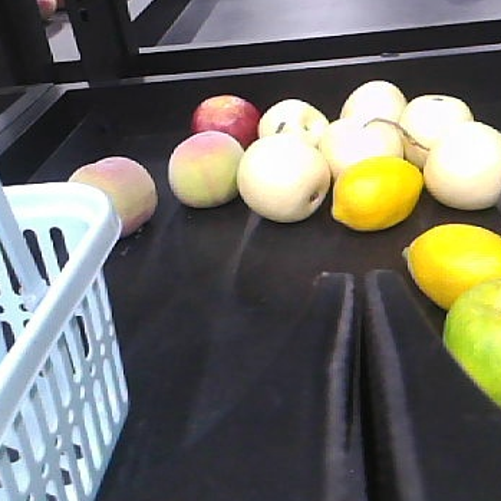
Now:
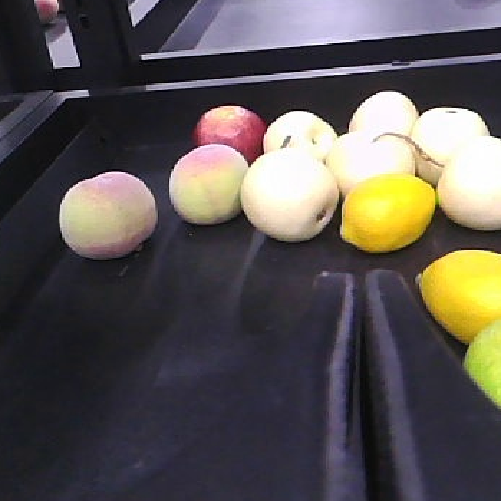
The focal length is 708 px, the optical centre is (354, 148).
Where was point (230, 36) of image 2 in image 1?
[225, 30]
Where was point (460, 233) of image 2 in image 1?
[445, 212]
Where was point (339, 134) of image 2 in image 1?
[330, 121]
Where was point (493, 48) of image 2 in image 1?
[479, 40]
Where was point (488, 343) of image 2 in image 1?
[467, 304]
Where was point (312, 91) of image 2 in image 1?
[304, 81]
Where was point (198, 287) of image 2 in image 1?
[197, 265]
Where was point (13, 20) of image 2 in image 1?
[15, 15]
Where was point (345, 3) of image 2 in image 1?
out of view
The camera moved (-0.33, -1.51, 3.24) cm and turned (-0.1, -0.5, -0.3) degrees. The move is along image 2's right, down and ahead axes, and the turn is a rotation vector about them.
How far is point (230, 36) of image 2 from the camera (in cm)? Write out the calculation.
Same point in image 1: (225, 30)
Lens distortion: small
Without the rotation = (225, 30) rotated by (0.1, 0.5, 0.3) degrees = (232, 28)
Disparity in y = 28 − 36 = -8 px, too small to triangulate
Depth ≈ 125.3 cm
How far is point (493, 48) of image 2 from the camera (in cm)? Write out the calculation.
Same point in image 1: (479, 40)
Lens distortion: small
Without the rotation = (479, 40) rotated by (0.1, 0.5, 0.3) degrees = (486, 39)
Disparity in y = 39 − 48 = -9 px, too small to triangulate
Depth ≈ 92.5 cm
